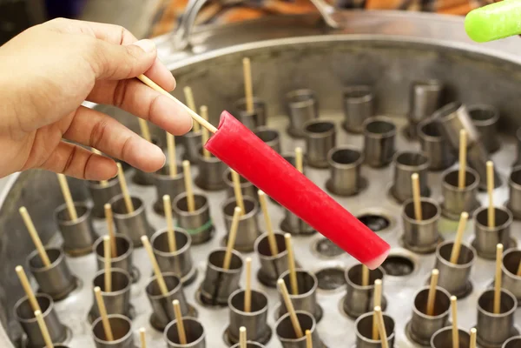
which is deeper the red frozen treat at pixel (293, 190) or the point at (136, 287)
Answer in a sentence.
Of the two, the red frozen treat at pixel (293, 190) and the point at (136, 287), the farther is the point at (136, 287).

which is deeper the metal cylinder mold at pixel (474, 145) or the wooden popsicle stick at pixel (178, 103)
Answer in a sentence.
Of the two, the metal cylinder mold at pixel (474, 145) and the wooden popsicle stick at pixel (178, 103), the farther is the metal cylinder mold.

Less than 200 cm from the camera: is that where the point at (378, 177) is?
yes

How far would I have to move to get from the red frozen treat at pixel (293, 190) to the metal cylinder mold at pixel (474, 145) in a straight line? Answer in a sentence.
Measured point to point, the red frozen treat at pixel (293, 190) and the metal cylinder mold at pixel (474, 145) are 31.9 cm apart.

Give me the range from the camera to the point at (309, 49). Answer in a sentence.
Along the camera's viewing axis, the point at (309, 49) is 93.1 cm out.

